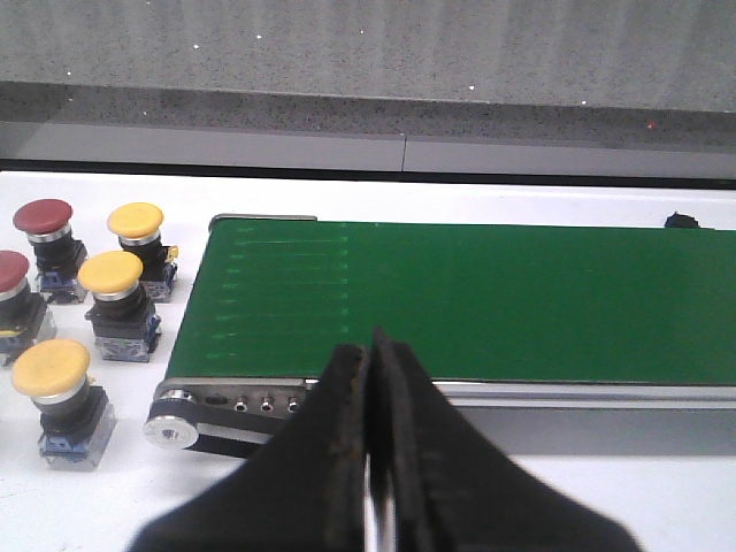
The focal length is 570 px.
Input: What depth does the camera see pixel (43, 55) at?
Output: 57 cm, roughly.
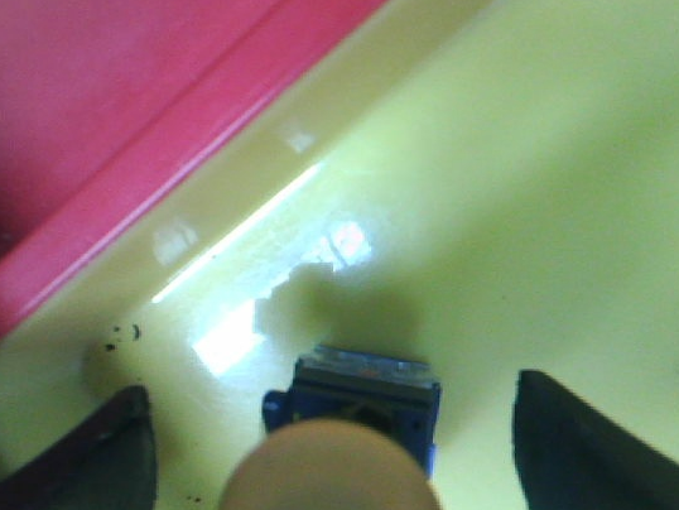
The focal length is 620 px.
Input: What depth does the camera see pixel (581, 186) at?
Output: 15 cm, roughly.
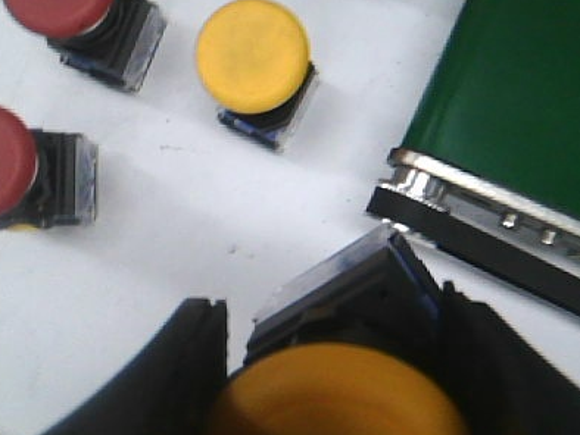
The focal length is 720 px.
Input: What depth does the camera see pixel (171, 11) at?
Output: 32 cm, roughly.
